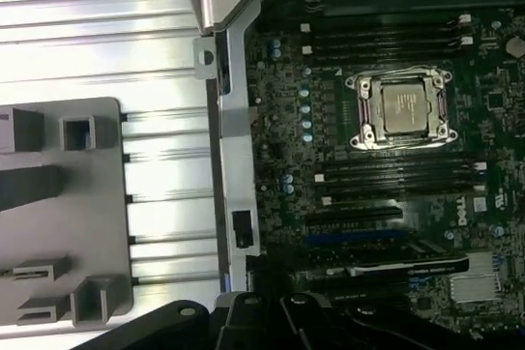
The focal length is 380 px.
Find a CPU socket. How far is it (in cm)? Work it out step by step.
Position in the image: (401, 102)
Opposite edges: (359, 112), (446, 105)
Apparent size = √((446 - 359)² + (112 - 105)²) = 87 px
True size ≈ 8.2 cm
Depth = focal length · true size / apparent size = 380 · 8.2 / 87 = 35.8 cm
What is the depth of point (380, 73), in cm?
35.7
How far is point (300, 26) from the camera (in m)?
0.358
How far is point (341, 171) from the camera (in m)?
0.354
